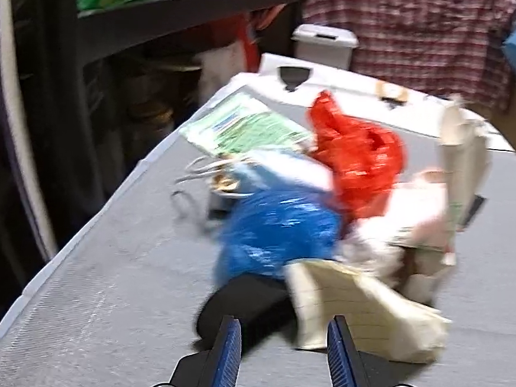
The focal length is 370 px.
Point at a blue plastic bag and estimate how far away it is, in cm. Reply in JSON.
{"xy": [277, 226], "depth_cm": 20.1}
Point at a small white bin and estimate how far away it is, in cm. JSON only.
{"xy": [326, 45], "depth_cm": 98.2}
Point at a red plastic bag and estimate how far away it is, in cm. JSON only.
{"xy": [365, 157], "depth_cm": 26.6}
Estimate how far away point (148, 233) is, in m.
0.250
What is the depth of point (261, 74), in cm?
57.6
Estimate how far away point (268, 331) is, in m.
0.207
